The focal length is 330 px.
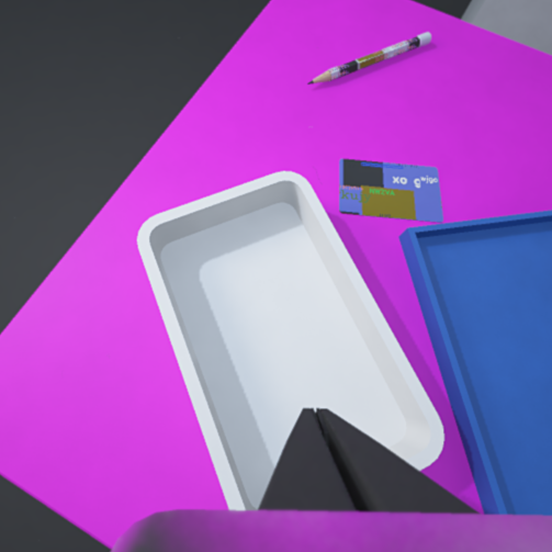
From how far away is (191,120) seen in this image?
290mm

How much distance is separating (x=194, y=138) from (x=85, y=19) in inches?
61.55

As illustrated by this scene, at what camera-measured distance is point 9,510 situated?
79.8cm

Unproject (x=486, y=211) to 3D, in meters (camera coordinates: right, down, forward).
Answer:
(0.175, -0.054, 0.284)

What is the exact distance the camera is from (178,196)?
0.27m

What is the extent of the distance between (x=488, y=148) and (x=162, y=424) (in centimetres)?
35.0

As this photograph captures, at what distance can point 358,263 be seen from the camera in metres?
0.26

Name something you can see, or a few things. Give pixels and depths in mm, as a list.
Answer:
- card [390, 190]: 282 mm
- pencil [373, 58]: 318 mm
- tray [278, 330]: 236 mm

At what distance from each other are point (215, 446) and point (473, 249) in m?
0.24

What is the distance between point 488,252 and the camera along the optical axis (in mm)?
268

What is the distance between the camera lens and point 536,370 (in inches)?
9.53

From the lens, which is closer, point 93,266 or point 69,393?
point 69,393

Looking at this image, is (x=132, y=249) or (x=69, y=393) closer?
(x=69, y=393)

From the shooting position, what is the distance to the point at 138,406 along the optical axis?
0.22 metres

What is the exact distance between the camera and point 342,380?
22.9 cm

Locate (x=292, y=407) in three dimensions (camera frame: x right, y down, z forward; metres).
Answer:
(0.010, 0.086, 0.221)

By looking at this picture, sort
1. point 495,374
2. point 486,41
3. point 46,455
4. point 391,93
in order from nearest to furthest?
1. point 46,455
2. point 495,374
3. point 391,93
4. point 486,41

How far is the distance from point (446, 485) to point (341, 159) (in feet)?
0.81
